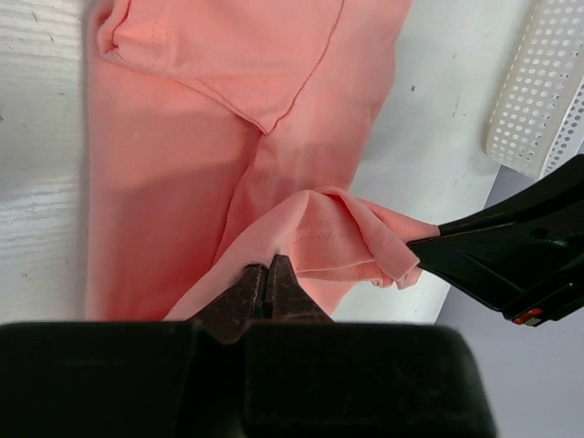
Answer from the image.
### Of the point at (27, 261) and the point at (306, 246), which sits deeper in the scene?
point at (306, 246)

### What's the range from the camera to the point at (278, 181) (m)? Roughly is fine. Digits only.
0.24

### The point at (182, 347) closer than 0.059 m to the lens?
yes

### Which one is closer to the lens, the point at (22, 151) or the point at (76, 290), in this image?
point at (22, 151)

